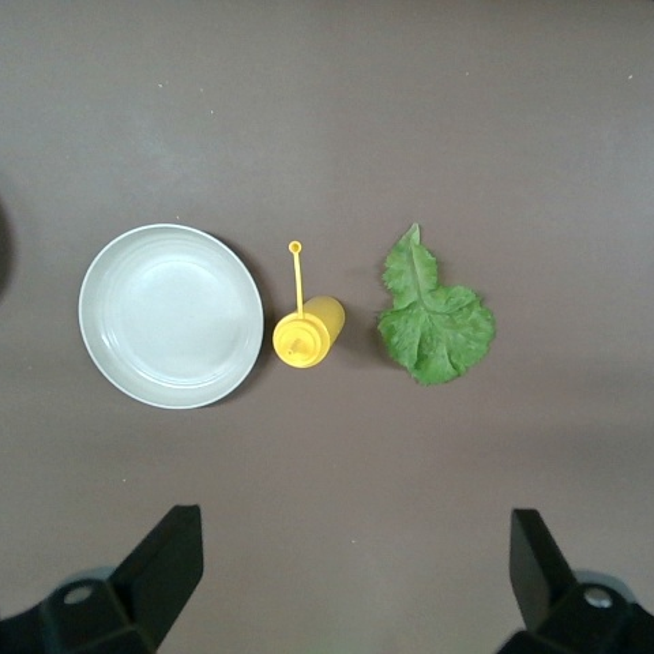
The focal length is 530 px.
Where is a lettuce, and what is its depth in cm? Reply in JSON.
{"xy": [436, 330], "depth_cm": 56.6}
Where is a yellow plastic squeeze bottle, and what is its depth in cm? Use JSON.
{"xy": [305, 334], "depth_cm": 42.6}
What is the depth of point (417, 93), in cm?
54.1
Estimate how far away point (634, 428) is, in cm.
59.8
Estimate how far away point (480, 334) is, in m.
0.572
